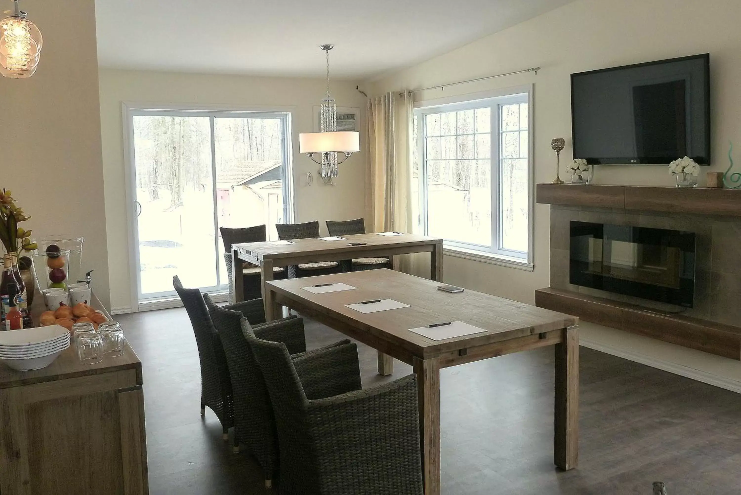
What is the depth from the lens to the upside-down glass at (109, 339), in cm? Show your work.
Edges: (111, 321), (111, 357)
True size across the view ~ 13.1 cm
Size in pixels = 357 - 321 = 36 px
Focal length ~ 640 px
Distance from the camera = focal length * true size / size in pixels = 640 * 13.1 / 36 = 232.9 cm
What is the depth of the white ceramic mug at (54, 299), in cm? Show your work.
Edges: (44, 299), (68, 299)
True size across the view ~ 10.9 cm
Size in pixels = 68 - 44 = 24 px
Distance from the camera = focal length * true size / size in pixels = 640 * 10.9 / 24 = 290.7 cm
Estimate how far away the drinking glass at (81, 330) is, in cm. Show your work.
Edges: (71, 333), (93, 324)
True size across the view ~ 8.8 cm
Size in pixels = sqrt((93 - 71)**2 + (333 - 324)**2) = 24 px
Distance from the camera = focal length * true size / size in pixels = 640 * 8.8 / 24 = 234.7 cm
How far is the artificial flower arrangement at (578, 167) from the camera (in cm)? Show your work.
Edges: (568, 168), (590, 168)
True size across the view ~ 17.1 cm
Size in pixels = 590 - 568 = 22 px
Distance from the camera = focal length * true size / size in pixels = 640 * 17.1 / 22 = 497.5 cm
